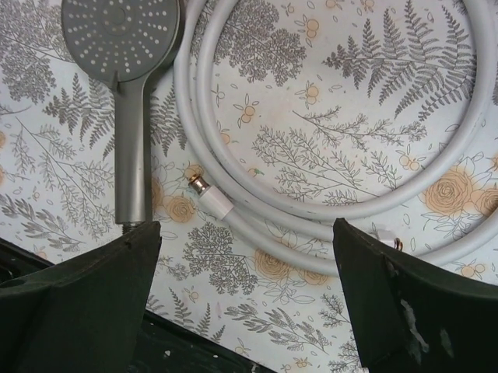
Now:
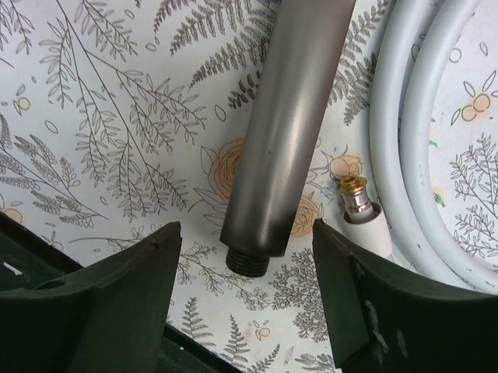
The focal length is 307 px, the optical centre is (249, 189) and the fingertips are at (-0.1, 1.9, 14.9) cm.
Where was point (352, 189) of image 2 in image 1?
[193, 180]
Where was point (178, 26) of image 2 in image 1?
[90, 136]
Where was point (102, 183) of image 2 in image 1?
[77, 223]
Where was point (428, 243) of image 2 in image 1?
[257, 198]
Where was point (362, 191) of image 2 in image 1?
[199, 179]
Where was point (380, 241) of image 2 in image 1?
[216, 203]
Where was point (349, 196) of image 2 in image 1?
[193, 184]
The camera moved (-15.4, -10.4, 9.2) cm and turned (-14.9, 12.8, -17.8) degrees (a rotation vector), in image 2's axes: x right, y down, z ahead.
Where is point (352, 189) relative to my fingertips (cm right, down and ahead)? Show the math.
Same point in image 1: (193, 180)
Lens distortion: small
Corrected for the turn = (193, 180) rotated by (14.9, -12.8, 17.8) degrees = (133, 64)
Parallax in x = 133 - 352 = -219 px
Pixels from centre = 133 - 249 = -116 px
Depth = (focal length * move right - pixels from centre * move ahead) / parallax = (307 * (-15.4) - (-116) * 9.2) / (-219) = (-4727.8 - (-1067.2)) / (-219) = -3660.6 / (-219) = 16.7 cm
Right of the camera = (x - centre x) * depth / focal length = (352 - 249) * 16.7 / 307 = 5.6 cm
Down from the camera = (y - centre y) * depth / focal length = (189 - 189) * 16.7 / 307 = 0.0 cm
From the fingertips = (right, down, depth) - fingertips = (5.6, 0.0, 16.7) - (-0.1, 1.9, 14.9) = (5.7, -1.9, 1.8) cm
Is that point where the fingertips would close? no
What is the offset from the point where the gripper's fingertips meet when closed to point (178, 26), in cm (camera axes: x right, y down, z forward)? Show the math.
Same point in image 1: (90, 136)
Lens distortion: small
Corrected for the turn = (90, 136) rotated by (14.9, -12.8, 17.8) degrees = (11, -43)
Parallax in x = 11 - 178 = -167 px
Pixels from centre = 11 - 249 = -238 px
Depth = (focal length * move right - pixels from centre * move ahead) / parallax = (307 * (-15.4) - (-238) * 9.2) / (-167) = (-4727.8 - (-2189.6)) / (-167) = -2538.2 / (-167) = 15.2 cm
Right of the camera = (x - centre x) * depth / focal length = (178 - 249) * 15.2 / 307 = -3.5 cm
Down from the camera = (y - centre y) * depth / focal length = (26 - 189) * 15.2 / 307 = -8.1 cm
From the fingertips = (right, down, depth) - fingertips = (-3.5, -8.1, 15.2) - (-0.1, 1.9, 14.9) = (-3.4, -10.0, 0.3) cm
Is that point where the fingertips would close? no
